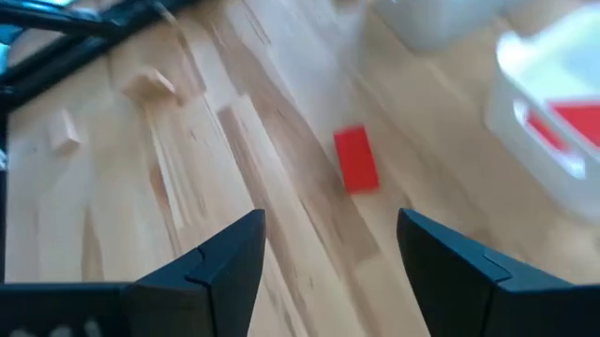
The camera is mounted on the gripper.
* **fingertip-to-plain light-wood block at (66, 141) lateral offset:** 13.1 inches left
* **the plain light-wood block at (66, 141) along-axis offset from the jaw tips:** 11.5 inches
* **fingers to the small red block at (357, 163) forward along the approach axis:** 6.6 inches
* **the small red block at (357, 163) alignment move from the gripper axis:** 1.4 inches right, 1.5 inches down
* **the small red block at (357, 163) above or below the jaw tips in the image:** above
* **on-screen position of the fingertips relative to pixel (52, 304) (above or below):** above
